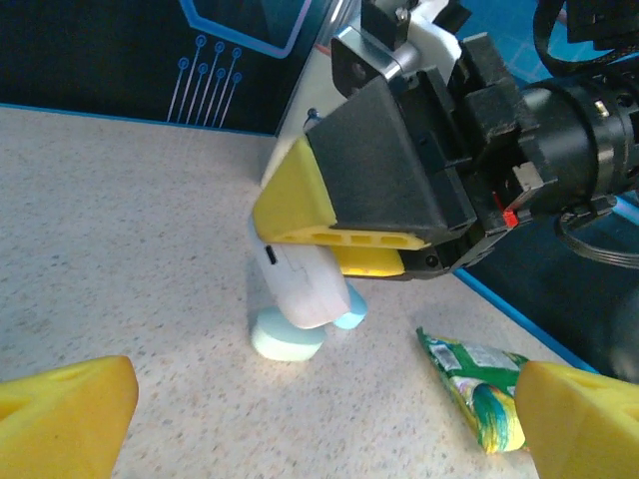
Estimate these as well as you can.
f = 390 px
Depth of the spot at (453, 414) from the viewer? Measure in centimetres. 34.6
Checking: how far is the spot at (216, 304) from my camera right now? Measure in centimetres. 32.4
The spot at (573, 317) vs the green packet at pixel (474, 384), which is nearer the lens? green packet at pixel (474, 384)
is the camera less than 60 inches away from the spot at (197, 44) Yes
